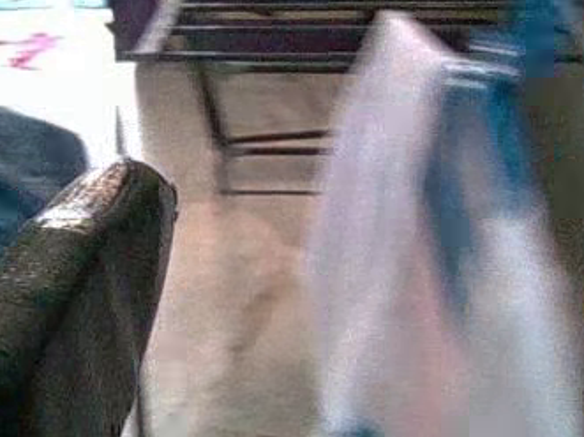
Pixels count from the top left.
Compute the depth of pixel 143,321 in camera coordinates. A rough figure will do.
9 centimeters
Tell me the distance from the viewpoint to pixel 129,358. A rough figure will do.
9 centimeters
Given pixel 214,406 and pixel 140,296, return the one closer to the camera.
pixel 140,296
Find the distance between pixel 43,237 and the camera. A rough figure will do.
7 centimeters
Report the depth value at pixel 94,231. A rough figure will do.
8 centimeters
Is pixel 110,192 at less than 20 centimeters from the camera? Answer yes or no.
yes
